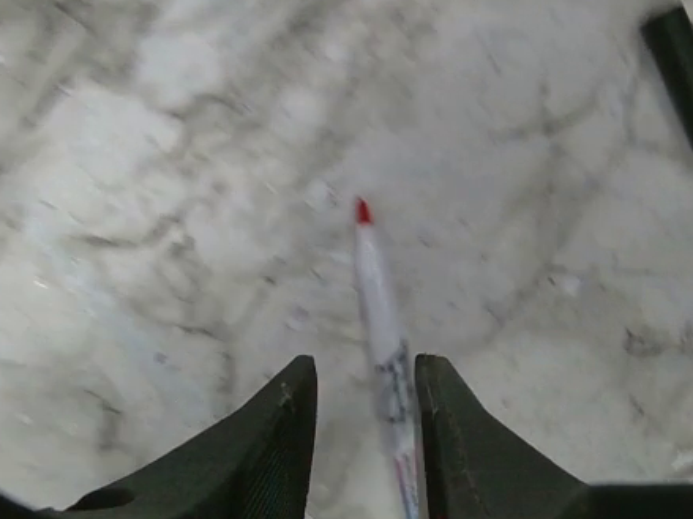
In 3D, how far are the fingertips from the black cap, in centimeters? I'd put it at 11.2 cm.
